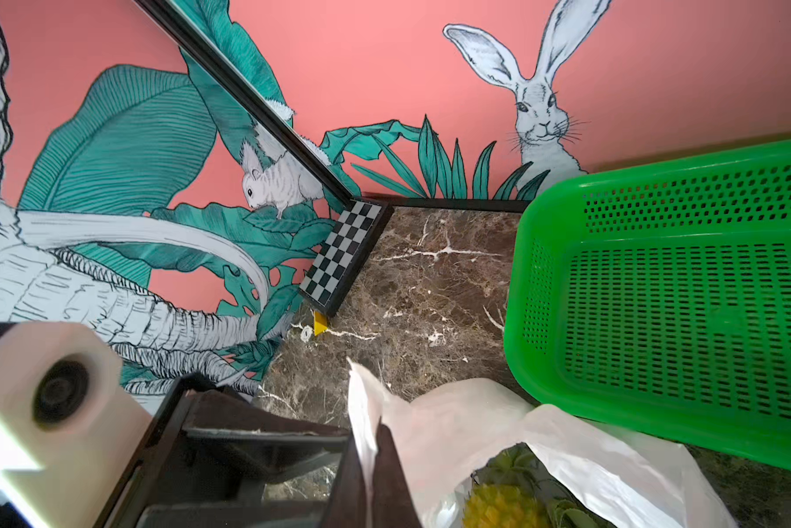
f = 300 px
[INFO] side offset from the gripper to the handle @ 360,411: Left 0.002 meters
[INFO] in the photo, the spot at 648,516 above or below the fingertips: Below
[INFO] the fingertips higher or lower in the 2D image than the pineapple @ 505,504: Higher
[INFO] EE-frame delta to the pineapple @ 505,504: Right 0.138 meters, down 0.237 meters, forward 0.105 meters
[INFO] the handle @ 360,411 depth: 0.094 meters
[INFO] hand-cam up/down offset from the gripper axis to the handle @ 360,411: Up 0.009 meters
